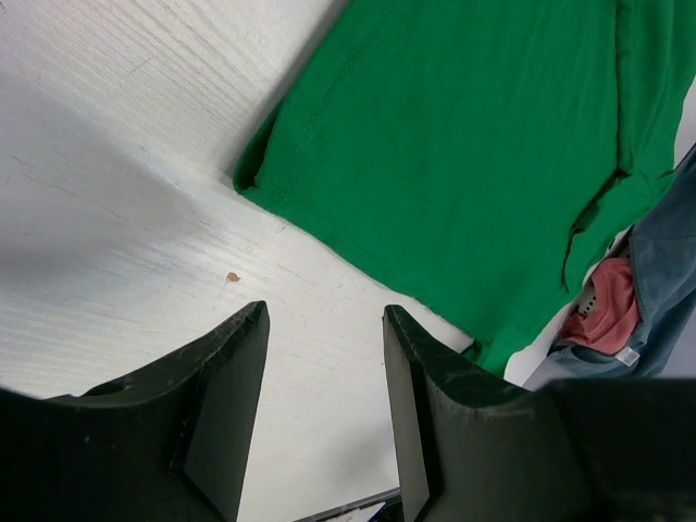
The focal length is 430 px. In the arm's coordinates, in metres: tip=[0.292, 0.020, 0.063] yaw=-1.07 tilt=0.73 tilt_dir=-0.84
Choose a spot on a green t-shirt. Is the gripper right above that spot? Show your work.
Green t-shirt: pixel (468, 146)
Going straight down, the gripper lands at: (253, 248)
Error right in the image ~ 0.131 m
Error up in the image ~ 0.005 m
Image right, in the arm's axes = (cos(yaw), sin(yaw)) = (cos(-1.07), sin(-1.07)) = (0.480, -0.877)
Image up, in the arm's axes = (-sin(yaw), cos(yaw)) = (0.877, 0.480)
Move = error right * image right + error up * image up = 0.131 * (0.480, -0.877) + 0.005 * (0.877, 0.480) = (0.067, -0.112) m
Target = tip + move = (0.292, 0.020) + (0.067, -0.112) = (0.359, -0.092) m
Length of the move = sqrt(0.067**2 + (-0.112)**2) = 0.131 m
Lined up (within 0.02 m)? 0.131 >= 0.02, so no
